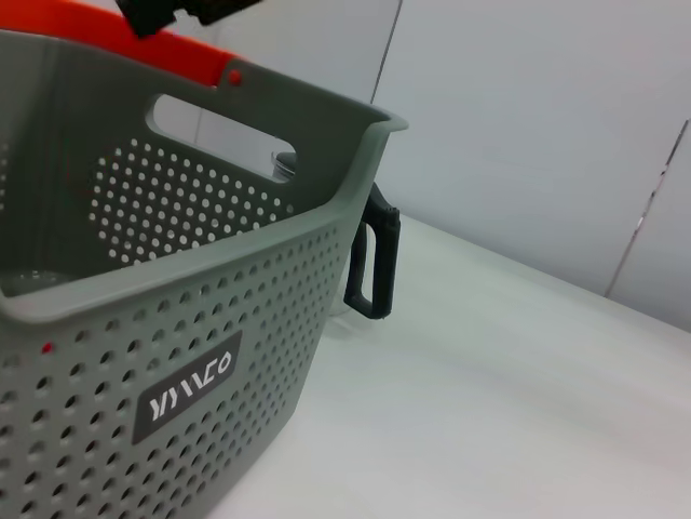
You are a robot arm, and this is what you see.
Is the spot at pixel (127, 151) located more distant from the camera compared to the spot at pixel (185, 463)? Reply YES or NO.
YES
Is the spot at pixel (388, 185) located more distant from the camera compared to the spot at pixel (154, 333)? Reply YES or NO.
YES
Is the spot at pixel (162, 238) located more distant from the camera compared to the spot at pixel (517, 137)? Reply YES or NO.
NO
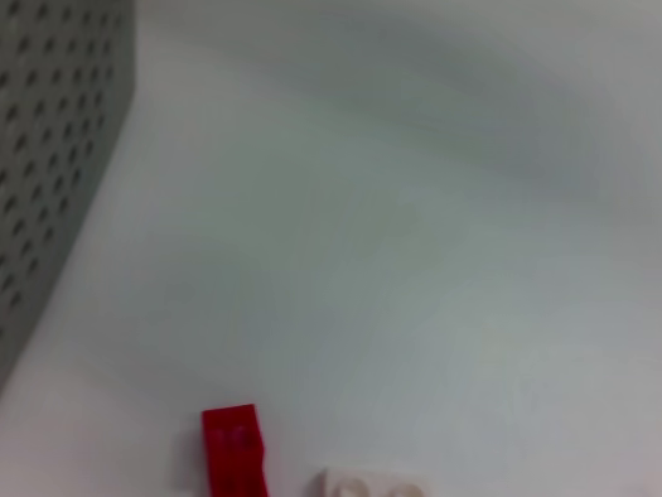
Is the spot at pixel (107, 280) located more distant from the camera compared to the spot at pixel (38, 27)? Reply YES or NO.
YES
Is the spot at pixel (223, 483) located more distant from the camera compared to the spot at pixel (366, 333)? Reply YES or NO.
NO
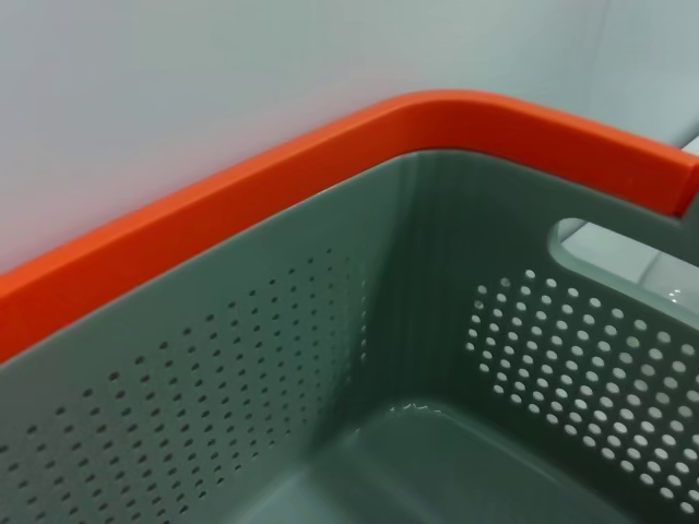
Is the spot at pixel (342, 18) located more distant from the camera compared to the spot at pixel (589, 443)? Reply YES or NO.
NO
